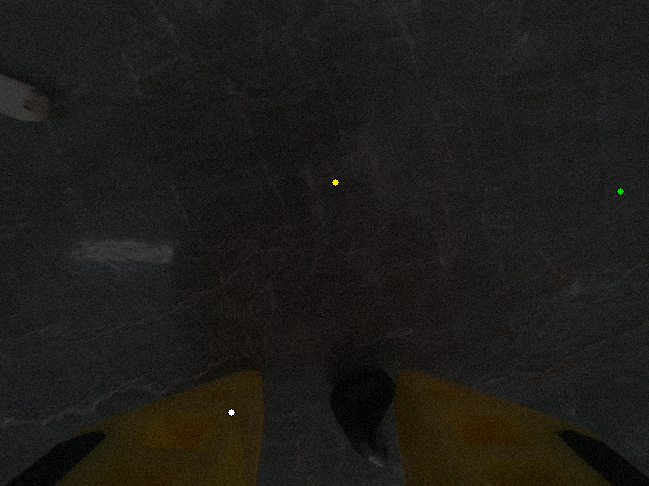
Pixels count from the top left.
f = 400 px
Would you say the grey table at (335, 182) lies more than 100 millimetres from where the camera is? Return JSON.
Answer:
{"result": false}
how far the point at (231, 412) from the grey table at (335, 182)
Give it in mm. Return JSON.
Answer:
{"result_mm": 47}
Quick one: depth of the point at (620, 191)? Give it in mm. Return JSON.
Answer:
{"result_mm": 88}
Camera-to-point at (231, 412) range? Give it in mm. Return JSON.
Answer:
{"result_mm": 69}
